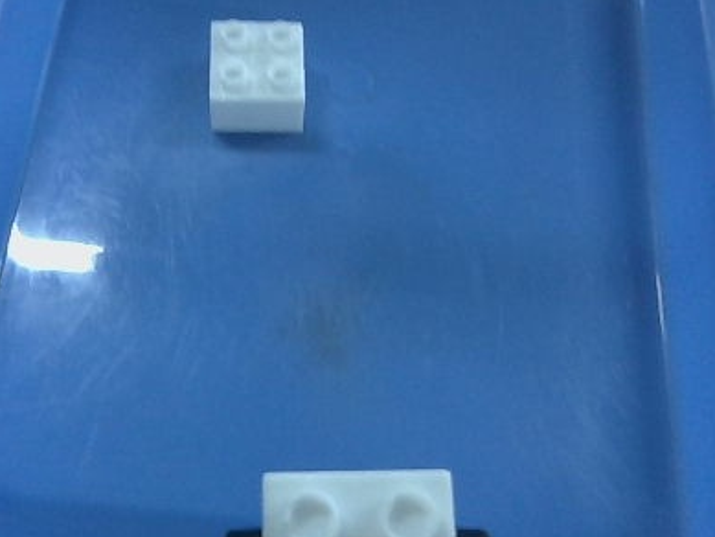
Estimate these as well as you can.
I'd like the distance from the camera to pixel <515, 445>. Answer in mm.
264 millimetres.
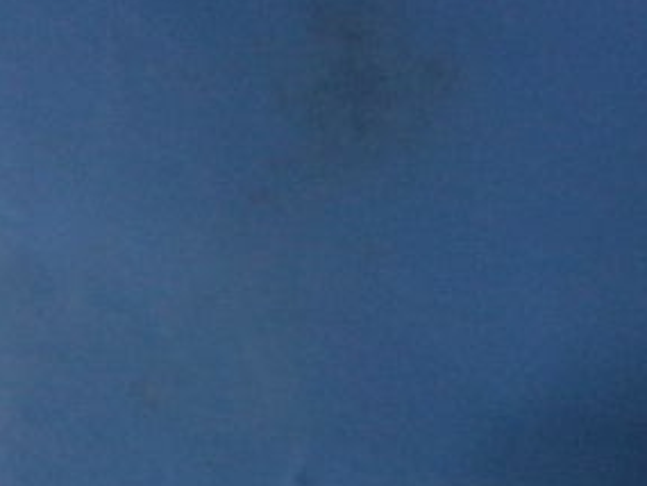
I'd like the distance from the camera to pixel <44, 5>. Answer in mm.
175 millimetres.
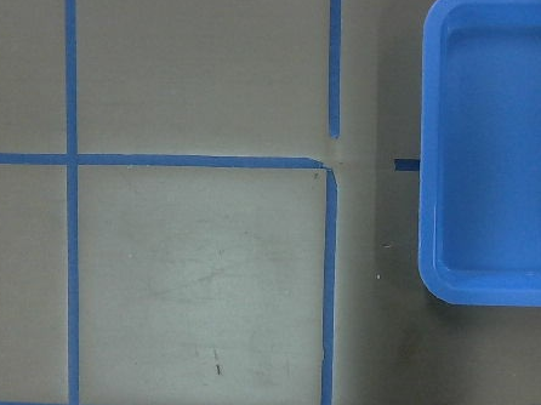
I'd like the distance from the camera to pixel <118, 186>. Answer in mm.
535 millimetres.
